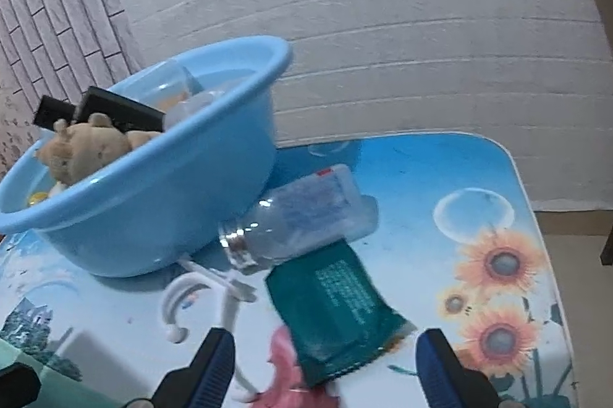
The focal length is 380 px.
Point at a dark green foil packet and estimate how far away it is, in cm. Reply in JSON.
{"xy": [328, 302], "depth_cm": 18.1}
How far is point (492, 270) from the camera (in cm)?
18.1
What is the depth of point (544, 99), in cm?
61.5
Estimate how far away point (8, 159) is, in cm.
115.0
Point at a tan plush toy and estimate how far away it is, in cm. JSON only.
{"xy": [81, 149], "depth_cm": 19.7}
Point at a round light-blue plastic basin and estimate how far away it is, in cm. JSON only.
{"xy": [156, 205], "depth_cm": 18.8}
